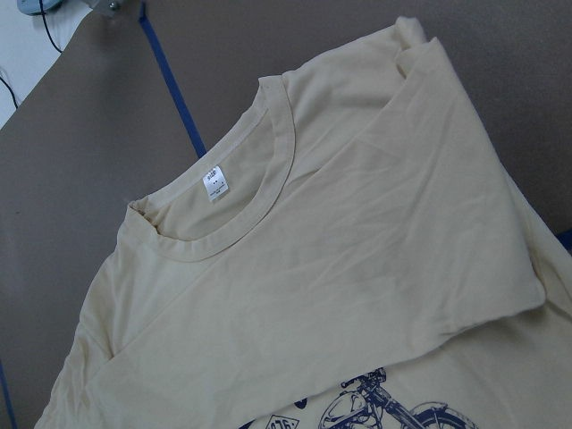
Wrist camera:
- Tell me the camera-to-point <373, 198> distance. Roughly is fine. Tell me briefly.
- About 28 cm.
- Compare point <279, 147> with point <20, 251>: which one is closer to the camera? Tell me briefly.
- That would be point <279, 147>.
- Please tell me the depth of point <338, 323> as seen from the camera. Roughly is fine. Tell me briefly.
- Somewhere near 28 cm.
